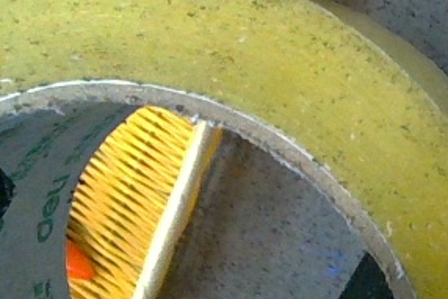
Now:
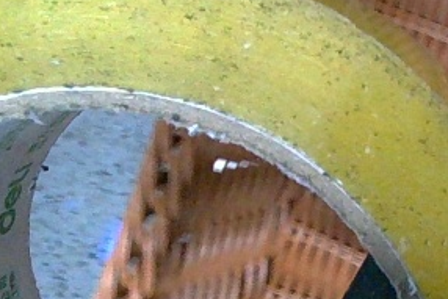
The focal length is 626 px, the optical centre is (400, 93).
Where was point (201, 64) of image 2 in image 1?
moved
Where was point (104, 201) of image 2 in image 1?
out of view
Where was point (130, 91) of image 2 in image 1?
moved
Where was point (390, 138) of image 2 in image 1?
moved
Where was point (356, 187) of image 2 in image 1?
moved
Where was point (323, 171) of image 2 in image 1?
moved
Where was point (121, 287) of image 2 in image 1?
out of view
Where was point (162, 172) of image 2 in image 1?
out of view
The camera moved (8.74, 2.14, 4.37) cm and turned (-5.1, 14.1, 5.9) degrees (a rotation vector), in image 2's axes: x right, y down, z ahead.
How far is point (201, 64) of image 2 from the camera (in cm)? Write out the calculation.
In image 1: it moved, so can't triangulate
Estimated depth ≈ 6.7 cm
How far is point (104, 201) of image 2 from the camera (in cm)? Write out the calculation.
In image 1: out of view, so can't triangulate
Estimated depth ≈ 24.5 cm
